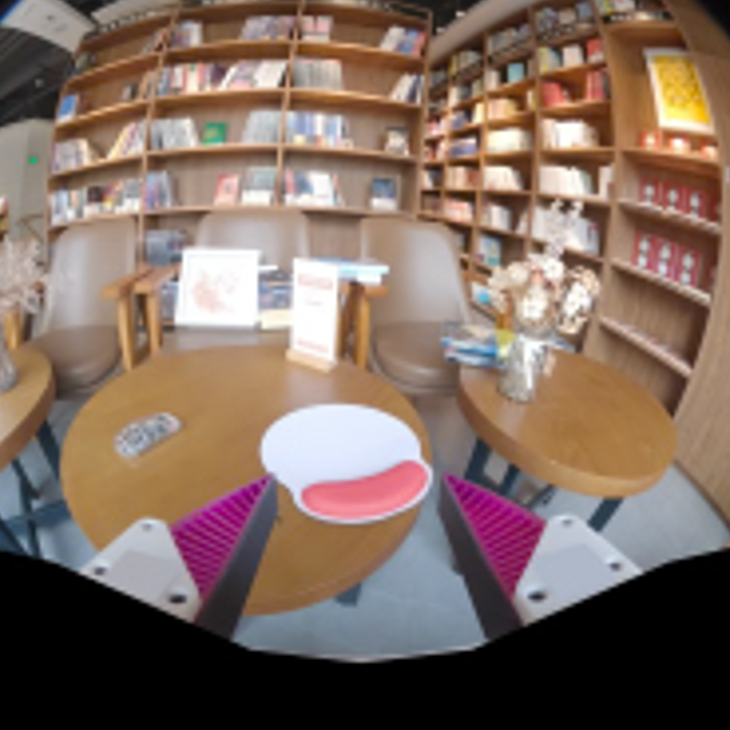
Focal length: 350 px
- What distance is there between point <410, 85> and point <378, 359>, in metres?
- 1.920 metres
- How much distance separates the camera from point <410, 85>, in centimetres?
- 170.9 centimetres
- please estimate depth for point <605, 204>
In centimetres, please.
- 161.3 centimetres
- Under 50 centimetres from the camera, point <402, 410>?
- Nope
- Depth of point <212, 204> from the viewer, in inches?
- 79.3 inches
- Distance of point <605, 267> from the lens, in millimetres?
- 1717 millimetres
